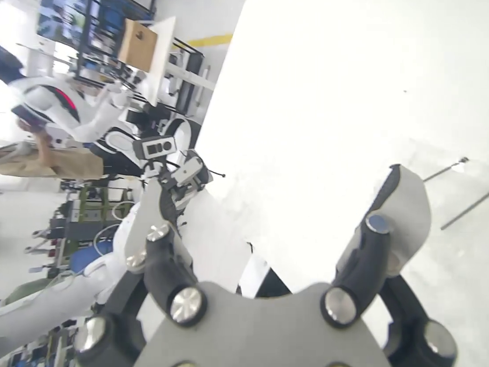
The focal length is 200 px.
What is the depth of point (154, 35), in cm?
143.1
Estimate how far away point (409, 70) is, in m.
0.268
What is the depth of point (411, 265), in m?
0.242
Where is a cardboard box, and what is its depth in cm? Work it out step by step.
Position in the image: (138, 42)
Edges: (132, 66), (142, 25)
Apparent size = sqrt((142 - 132)**2 + (66 - 25)**2) = 42 px
True size ~ 28.8 cm
Depth = focal length * true size / apparent size = 200 * 28.8 / 42 = 137.1 cm
